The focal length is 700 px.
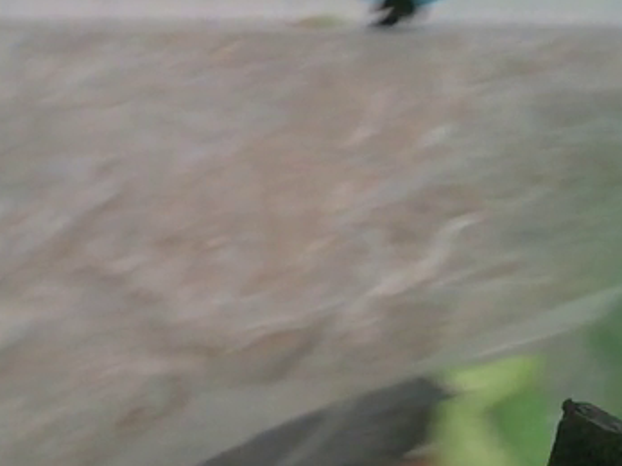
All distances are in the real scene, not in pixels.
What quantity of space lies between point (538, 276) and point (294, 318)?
0.431 feet

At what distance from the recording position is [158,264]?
13.39 inches

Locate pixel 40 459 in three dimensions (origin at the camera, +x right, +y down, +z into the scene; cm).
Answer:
(-10.4, 8.8, 26.1)

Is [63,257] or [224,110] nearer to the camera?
[63,257]

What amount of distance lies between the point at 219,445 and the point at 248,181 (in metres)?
0.159

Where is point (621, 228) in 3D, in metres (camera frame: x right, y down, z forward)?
(0.169, -0.003, 0.417)

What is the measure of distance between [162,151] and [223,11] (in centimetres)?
19.0

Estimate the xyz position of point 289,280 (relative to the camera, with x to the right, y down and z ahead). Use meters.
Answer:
(-0.011, 0.023, 0.347)

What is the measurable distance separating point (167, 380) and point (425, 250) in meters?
0.154

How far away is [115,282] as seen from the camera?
327mm

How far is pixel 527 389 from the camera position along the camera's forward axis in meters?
0.237

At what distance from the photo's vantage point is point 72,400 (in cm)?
28.1

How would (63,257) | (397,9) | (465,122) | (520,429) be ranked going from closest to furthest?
1. (520,429)
2. (63,257)
3. (465,122)
4. (397,9)

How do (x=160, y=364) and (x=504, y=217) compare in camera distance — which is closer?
(x=160, y=364)

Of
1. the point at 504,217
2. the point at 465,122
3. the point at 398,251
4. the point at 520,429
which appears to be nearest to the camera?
the point at 520,429

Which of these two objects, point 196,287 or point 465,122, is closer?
point 196,287

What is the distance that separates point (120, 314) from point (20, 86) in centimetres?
19.4

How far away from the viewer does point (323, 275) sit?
0.353 m

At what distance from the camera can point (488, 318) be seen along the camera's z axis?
0.352 meters

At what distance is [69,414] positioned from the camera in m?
0.276

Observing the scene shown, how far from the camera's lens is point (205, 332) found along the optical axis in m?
0.317

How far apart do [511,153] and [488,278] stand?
11.1cm

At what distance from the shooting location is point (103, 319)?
31.1 centimetres
